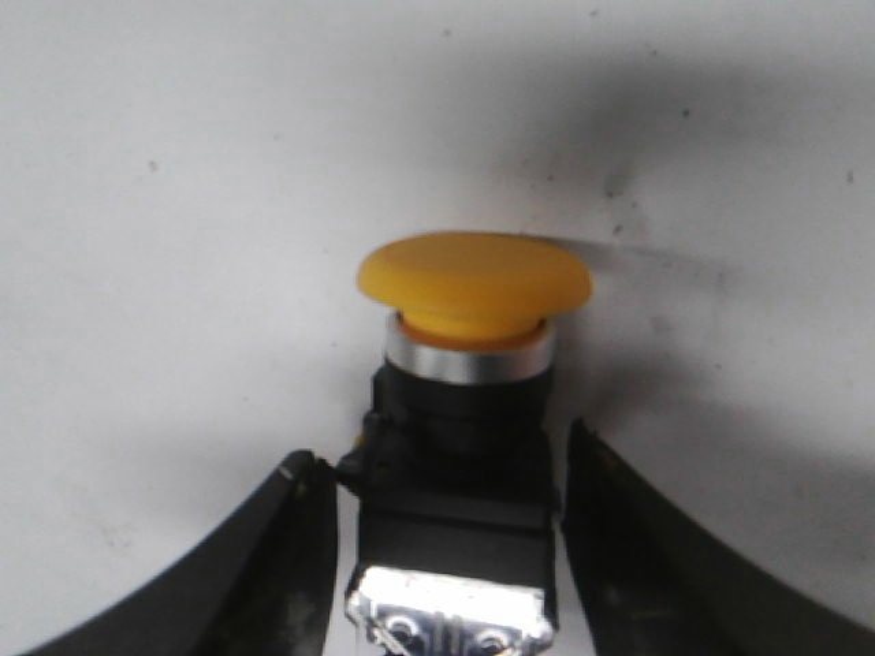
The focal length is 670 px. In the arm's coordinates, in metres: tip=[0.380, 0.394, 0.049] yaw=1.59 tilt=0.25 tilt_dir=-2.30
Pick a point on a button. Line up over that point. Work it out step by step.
Button: at (465, 453)
Going straight down, the gripper lands at: (450, 496)
Offset right in the image ≈ 0.003 m
Offset up in the image ≈ 0.011 m
Image right, in the arm's axes = (cos(yaw), sin(yaw)) = (cos(1.59), sin(1.59)) = (-0.019, 1.000)
Image up, in the arm's axes = (-sin(yaw), cos(yaw)) = (-1.000, -0.019)
Move = offset right * image right + offset up * image up = 0.003 * (-0.019, 1.000) + 0.011 * (-1.000, -0.019) = (-0.011, 0.003) m
Target = tip + move = (0.380, 0.394) + (-0.011, 0.003) = (0.369, 0.397) m
Distance to move = sqrt((-0.011)^2 + 0.003^2) = 0.011 m
Lined up before the move (within 0.02 m)? 0.011 < 0.02, so yes
